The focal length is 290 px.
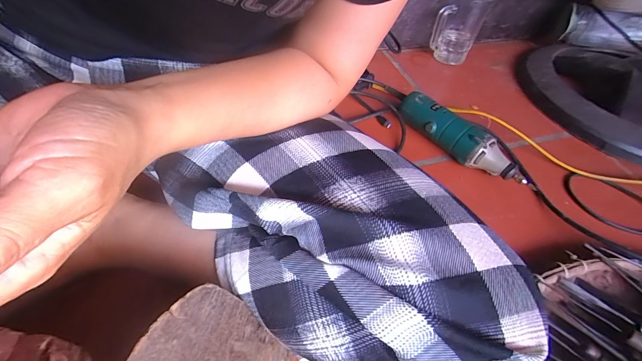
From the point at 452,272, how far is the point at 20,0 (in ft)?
1.268

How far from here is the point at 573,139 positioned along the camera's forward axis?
1.608 ft

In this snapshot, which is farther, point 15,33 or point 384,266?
point 15,33

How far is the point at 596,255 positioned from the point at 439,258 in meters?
0.262

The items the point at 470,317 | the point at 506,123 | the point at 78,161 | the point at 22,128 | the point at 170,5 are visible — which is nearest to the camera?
the point at 78,161

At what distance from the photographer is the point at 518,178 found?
39.2cm

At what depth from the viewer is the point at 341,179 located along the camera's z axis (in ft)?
0.715

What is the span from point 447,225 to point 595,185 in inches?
15.83

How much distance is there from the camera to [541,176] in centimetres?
46.4

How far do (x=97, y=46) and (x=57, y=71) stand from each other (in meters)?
0.075

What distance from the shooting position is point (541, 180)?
18.14 inches

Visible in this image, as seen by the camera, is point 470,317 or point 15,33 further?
point 15,33

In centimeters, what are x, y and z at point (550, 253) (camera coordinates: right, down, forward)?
(26.2, 8.3, 33.2)

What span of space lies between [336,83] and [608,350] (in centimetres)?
34.0

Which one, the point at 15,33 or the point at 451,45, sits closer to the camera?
the point at 15,33

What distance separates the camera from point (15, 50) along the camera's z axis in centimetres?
28.6

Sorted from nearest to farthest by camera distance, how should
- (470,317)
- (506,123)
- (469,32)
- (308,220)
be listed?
(470,317) < (308,220) < (506,123) < (469,32)

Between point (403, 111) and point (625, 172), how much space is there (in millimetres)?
313

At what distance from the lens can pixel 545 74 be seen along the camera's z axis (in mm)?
540

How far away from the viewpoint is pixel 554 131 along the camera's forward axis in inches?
19.31

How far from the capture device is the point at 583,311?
0.968 ft

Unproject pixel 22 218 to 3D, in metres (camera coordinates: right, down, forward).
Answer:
(-0.087, 0.011, 0.085)

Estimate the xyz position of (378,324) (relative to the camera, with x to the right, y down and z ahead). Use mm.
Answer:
(33, 84, 170)
